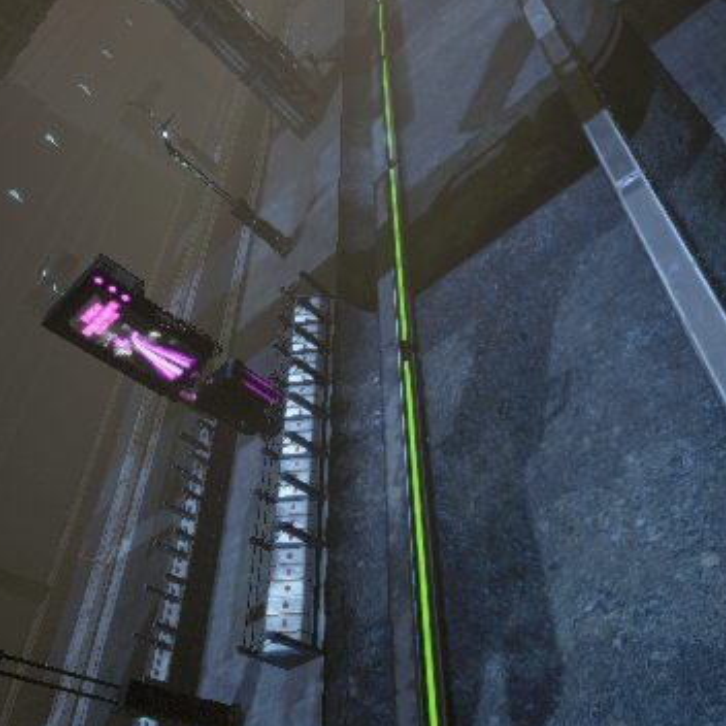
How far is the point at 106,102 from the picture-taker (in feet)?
143

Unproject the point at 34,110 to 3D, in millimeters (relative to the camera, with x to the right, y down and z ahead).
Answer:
(-17380, -13235, 37420)

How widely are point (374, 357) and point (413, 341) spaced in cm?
134

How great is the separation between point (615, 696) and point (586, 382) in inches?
226

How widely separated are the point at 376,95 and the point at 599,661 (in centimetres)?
2427

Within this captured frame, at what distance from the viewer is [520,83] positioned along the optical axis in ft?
69.7

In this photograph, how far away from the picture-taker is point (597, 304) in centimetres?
1351

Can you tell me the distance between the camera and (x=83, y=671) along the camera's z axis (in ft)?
59.9

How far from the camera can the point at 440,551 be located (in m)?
12.8

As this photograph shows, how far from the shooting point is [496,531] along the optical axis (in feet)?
39.7

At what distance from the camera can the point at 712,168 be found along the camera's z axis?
41.3ft

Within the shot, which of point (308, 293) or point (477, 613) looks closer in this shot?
point (477, 613)

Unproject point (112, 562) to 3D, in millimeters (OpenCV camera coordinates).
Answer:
(-7853, 6348, 20775)

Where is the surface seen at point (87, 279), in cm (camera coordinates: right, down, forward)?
(-574, -168, 1439)

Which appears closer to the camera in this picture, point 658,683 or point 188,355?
point 658,683

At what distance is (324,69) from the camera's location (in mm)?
32845

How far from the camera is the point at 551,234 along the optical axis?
15891 mm

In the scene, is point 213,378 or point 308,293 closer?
point 213,378

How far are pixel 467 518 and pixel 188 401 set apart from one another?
807 cm

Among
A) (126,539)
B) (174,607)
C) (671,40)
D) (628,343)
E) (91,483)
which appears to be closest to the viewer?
(628,343)

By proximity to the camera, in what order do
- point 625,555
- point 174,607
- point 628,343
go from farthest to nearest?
point 174,607 → point 628,343 → point 625,555

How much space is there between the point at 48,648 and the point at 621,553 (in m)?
18.7

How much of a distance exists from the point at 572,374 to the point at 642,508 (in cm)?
342
